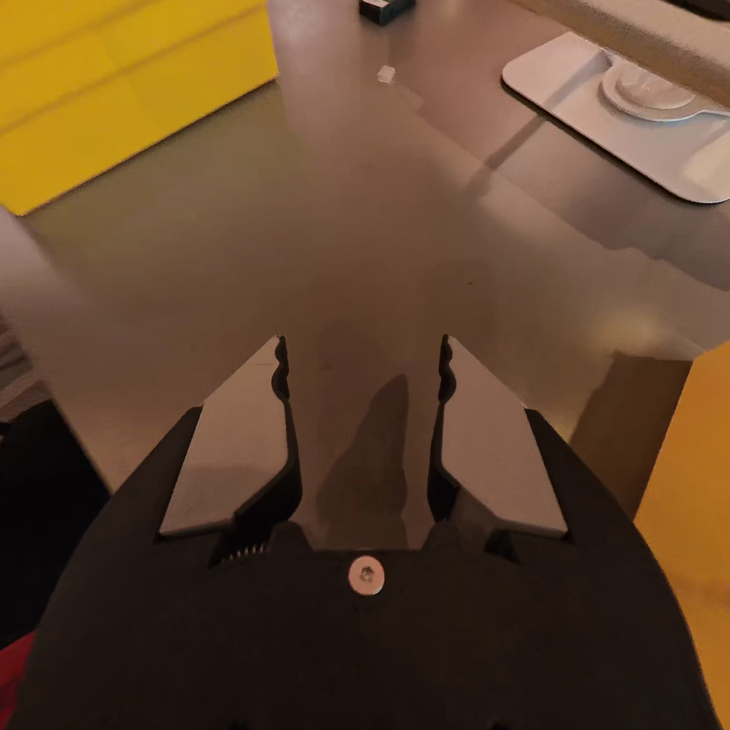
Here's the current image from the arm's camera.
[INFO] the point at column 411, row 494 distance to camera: 16.6 centimeters.
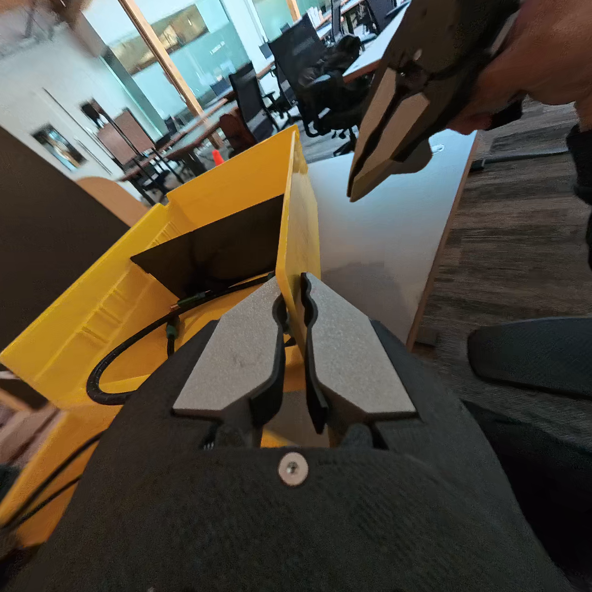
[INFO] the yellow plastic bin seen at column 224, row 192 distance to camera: 34.9 centimeters.
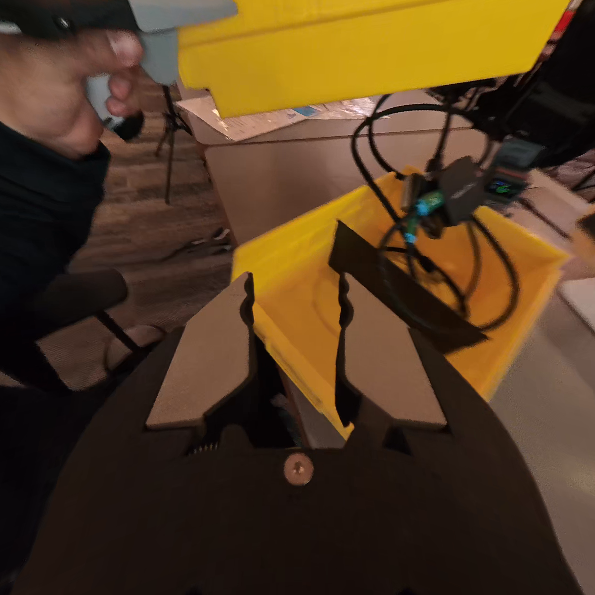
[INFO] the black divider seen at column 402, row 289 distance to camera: 26.6 centimeters.
